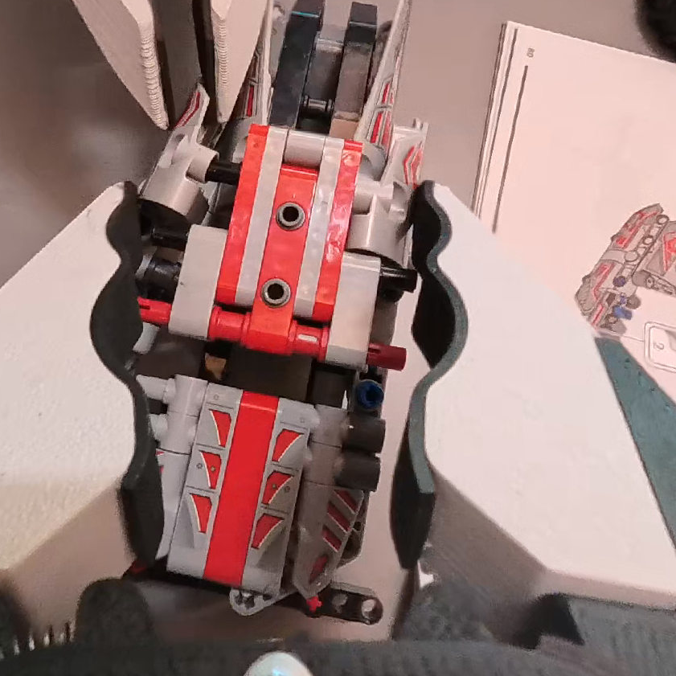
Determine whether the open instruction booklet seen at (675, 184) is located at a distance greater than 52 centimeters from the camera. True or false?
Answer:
False
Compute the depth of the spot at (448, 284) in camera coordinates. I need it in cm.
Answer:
10.2 centimeters
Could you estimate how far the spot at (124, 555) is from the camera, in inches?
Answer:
3.1 inches
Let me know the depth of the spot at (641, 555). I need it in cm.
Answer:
7.0 centimeters
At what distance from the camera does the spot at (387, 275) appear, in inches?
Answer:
5.3 inches
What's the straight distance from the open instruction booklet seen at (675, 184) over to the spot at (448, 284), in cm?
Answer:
18.6 centimeters
